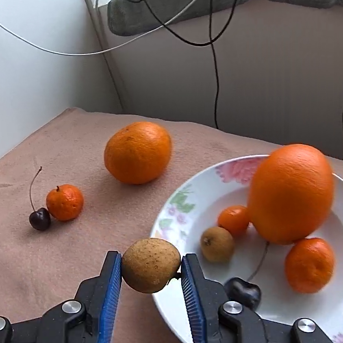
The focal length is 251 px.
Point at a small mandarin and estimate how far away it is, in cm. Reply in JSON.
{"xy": [64, 202], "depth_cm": 24.4}
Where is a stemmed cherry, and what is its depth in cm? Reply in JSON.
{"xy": [39, 218], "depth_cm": 25.0}
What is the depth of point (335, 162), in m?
0.22
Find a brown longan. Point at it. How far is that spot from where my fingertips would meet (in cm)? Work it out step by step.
Where the fingertips would meet: pixel (150, 265), depth ≈ 12.9 cm
Brown longan: pixel (151, 264), depth ≈ 11.2 cm
Ahead = object depth − fingertip depth = 11.2 − 12.9 = -1.7 cm
Right of the fingertips ≈ 0.0 cm
Down from the fingertips ≈ -0.6 cm
Straight-line distance = √(ahead² + right² + down²) = √((-1.7)² + 0.0² + (-0.6)²) = 1.8 cm
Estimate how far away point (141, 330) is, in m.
0.16
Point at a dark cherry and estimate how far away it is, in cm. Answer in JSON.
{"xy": [244, 291], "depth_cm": 13.8}
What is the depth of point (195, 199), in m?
0.20
